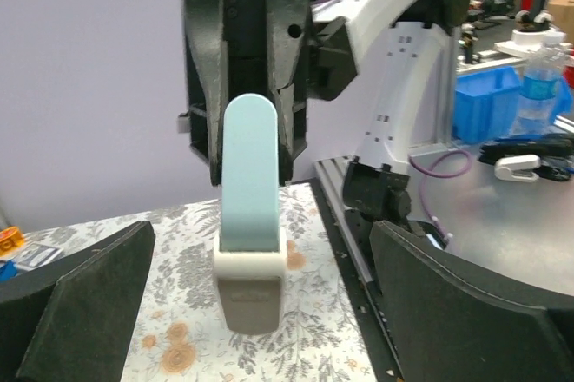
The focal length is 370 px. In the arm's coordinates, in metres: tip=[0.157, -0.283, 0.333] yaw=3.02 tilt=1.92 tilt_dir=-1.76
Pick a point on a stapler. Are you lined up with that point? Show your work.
Stapler: pixel (249, 218)
Going straight down, the gripper lands at: (263, 224)
Gap right in the picture ≈ -0.003 m
Gap up in the picture ≈ -0.009 m
Picture right, in the arm's axes = (cos(yaw), sin(yaw)) = (cos(3.02), sin(3.02)) = (-0.993, 0.121)
Picture up, in the arm's axes = (-sin(yaw), cos(yaw)) = (-0.121, -0.993)
Move = gap right × picture right + gap up × picture up = -0.003 × (-0.993, 0.121) + (-0.009) × (-0.121, -0.993) = (0.004, 0.009) m
Target = tip + move = (0.157, -0.283) + (0.004, 0.009) = (0.161, -0.274) m
Length of the move = √(0.004² + 0.009²) = 0.010 m
Lined up (within 0.02 m)? 0.010 < 0.02, so yes
